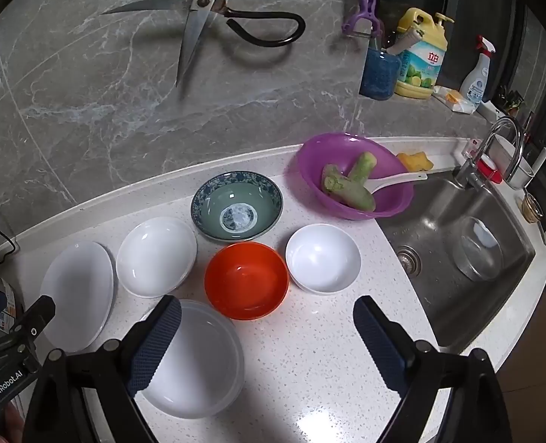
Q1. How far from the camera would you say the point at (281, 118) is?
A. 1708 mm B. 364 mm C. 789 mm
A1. B

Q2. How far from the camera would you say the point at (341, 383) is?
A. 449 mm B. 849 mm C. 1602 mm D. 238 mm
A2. D

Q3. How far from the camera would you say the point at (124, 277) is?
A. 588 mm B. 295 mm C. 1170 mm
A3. B

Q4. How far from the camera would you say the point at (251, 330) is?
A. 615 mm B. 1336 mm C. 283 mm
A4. C

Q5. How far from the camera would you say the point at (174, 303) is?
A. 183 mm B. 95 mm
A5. B

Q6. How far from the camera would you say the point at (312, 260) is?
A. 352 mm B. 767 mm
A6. A

